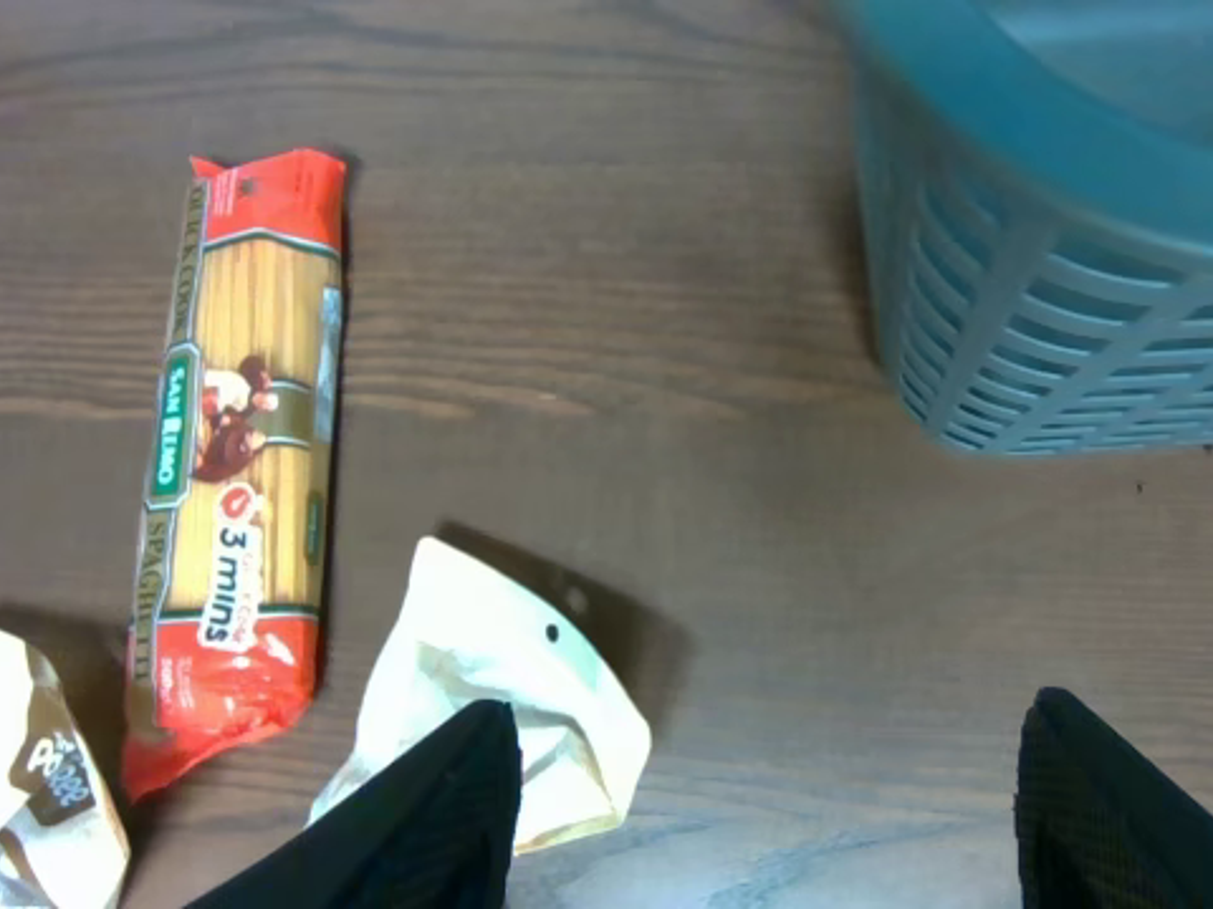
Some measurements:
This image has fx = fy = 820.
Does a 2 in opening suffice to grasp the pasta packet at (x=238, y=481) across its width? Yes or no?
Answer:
no
